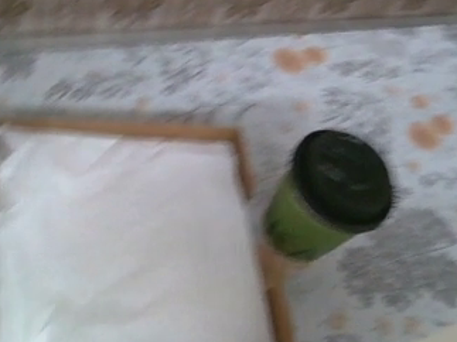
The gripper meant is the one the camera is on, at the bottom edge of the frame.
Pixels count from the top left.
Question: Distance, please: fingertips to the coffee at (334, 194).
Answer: Around 31.9 cm, I'd say.

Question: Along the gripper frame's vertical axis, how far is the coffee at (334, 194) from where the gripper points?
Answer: For the arm to point straight at the coffee at (334, 194), its up/down shift in the tool frame is 14.6 cm down.

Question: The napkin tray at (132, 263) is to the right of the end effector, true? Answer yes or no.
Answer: No.

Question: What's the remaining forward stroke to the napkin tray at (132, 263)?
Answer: About 25.6 cm along the axis.

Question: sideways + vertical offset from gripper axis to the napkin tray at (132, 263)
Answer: It's 6.7 cm left and 19.7 cm down in the gripper's frame.

